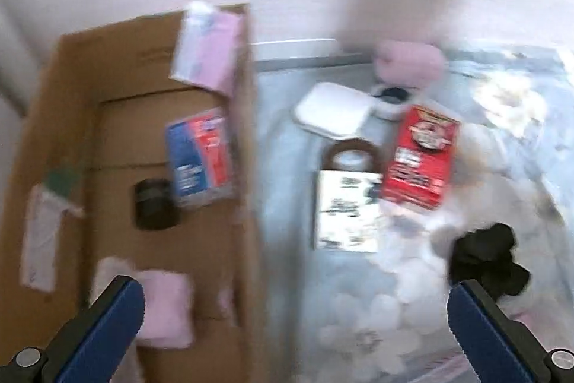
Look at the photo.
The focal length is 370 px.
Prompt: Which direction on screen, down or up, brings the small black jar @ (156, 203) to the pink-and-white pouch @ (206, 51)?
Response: Up.

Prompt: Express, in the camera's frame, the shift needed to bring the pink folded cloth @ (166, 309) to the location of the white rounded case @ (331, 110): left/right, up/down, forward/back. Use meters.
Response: 0.128 m right / 0.166 m up / 0.104 m forward.

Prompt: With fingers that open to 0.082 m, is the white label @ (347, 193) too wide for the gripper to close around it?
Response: No.

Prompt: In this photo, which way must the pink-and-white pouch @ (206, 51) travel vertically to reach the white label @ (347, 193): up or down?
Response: Down.

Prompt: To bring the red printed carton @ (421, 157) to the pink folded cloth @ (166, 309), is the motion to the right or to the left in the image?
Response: Left.

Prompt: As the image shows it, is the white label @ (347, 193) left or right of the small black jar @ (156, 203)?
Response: Right.

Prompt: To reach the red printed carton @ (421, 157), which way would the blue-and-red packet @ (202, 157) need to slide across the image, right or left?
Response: Right.

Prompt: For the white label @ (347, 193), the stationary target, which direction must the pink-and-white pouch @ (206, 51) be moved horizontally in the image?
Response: Right.

